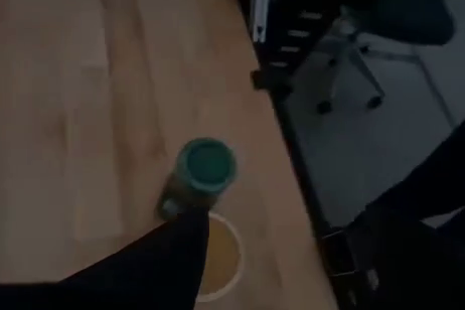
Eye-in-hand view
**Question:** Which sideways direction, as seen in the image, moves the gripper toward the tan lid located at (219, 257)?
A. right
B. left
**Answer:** B

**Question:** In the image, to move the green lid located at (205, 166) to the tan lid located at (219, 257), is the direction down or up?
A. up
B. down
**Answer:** B

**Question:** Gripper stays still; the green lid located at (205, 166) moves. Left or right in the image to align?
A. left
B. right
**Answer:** B

